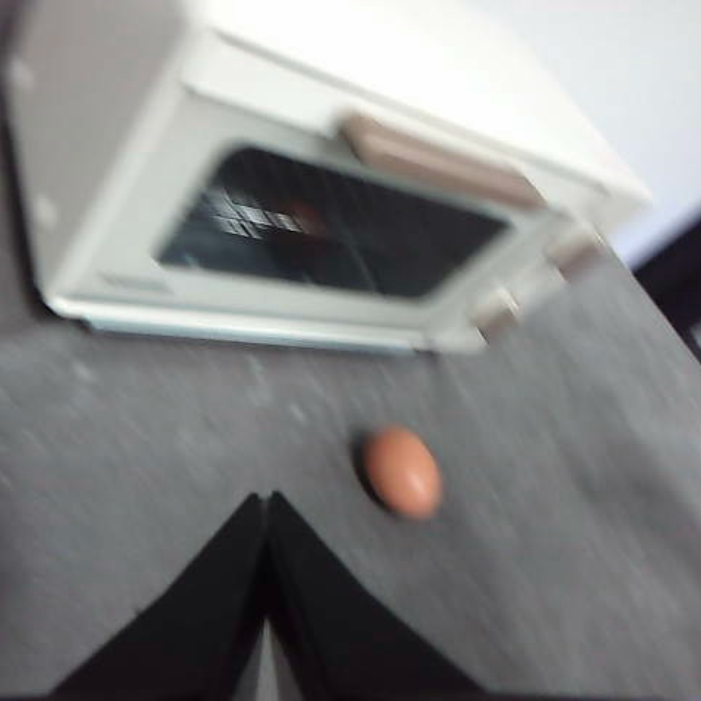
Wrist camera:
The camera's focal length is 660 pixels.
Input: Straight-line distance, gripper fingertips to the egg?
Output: about 31.6 centimeters
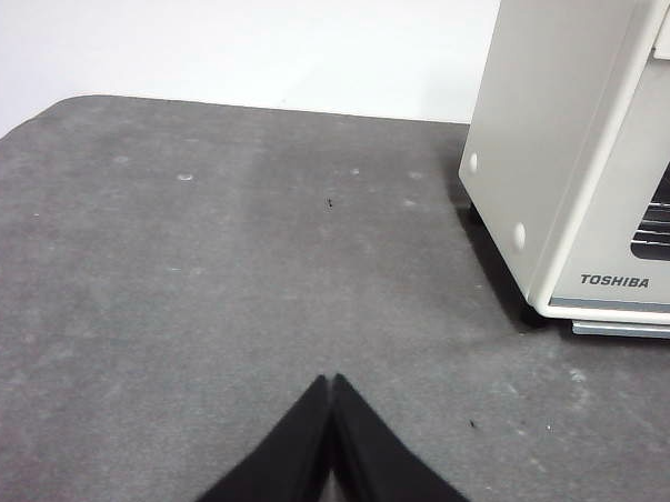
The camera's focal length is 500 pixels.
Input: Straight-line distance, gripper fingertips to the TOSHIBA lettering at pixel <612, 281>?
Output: about 24.0 centimeters
